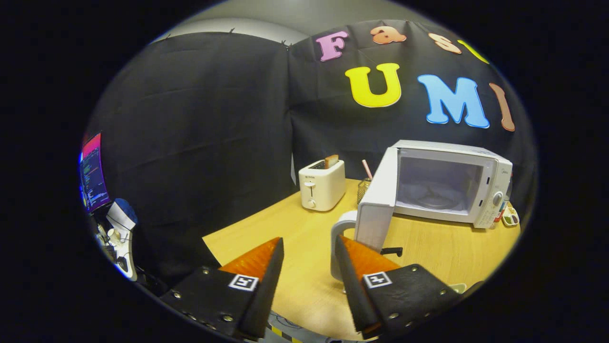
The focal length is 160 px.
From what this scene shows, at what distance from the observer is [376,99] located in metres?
0.66

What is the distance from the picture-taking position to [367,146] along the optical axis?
0.79 metres

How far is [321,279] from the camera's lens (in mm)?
263

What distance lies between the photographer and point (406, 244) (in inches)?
12.19

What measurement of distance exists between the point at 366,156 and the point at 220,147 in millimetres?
774

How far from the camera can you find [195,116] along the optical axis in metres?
0.54

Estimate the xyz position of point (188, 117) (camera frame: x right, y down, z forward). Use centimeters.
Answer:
(-57.2, -32.6, 51.2)

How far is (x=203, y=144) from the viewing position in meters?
0.61

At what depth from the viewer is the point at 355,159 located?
2.799 ft

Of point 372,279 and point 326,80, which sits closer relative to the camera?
point 372,279

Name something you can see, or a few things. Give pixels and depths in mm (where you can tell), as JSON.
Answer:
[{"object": "white microwave", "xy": [476, 191]}, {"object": "white toaster", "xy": [322, 185], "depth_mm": 515}, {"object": "wooden table", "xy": [294, 238], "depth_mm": 424}, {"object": "mesh holder", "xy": [363, 188]}, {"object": "white kettle-like jug", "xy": [336, 254]}, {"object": "glass turntable", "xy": [435, 200]}]

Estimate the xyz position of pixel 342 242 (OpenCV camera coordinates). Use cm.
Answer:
(3.0, 6.8, 12.9)

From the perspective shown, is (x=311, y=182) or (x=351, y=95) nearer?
(x=311, y=182)

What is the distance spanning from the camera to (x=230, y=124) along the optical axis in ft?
2.27

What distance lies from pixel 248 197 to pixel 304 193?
465 millimetres

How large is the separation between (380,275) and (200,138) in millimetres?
821

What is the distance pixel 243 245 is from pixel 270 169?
63.4 centimetres

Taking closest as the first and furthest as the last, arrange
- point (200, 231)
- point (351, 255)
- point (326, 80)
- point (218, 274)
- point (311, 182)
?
point (218, 274)
point (351, 255)
point (311, 182)
point (200, 231)
point (326, 80)
